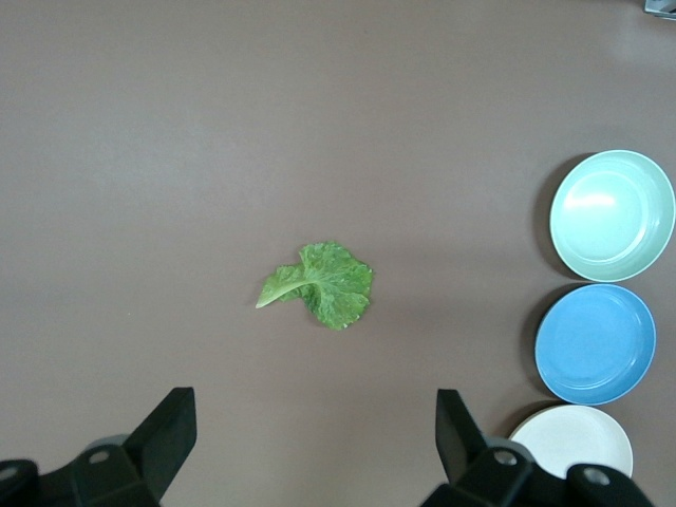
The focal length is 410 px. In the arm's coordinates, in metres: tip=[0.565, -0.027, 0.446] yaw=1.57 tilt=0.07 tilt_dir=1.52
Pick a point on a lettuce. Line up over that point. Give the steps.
Lettuce: at (330, 279)
Where the gripper would land: (312, 273)
Error right in the image ≈ 0.025 m
Error up in the image ≈ -0.010 m
Image right, in the arm's axes = (cos(yaw), sin(yaw)) = (cos(1.57), sin(1.57)) = (0.001, 1.000)
Image up, in the arm's axes = (-sin(yaw), cos(yaw)) = (-1.000, 0.001)
Move = error right × image right + error up × image up = 0.025 × (0.001, 1.000) + (-0.010) × (-1.000, 0.001) = (0.010, 0.025) m
Target = tip + move = (0.565, -0.027) + (0.010, 0.025) = (0.575, -0.002) m
Length of the move = √(0.010² + 0.025²) = 0.027 m
Lined up before moving (within 0.02 m)? 0.027 ≥ 0.02, so no
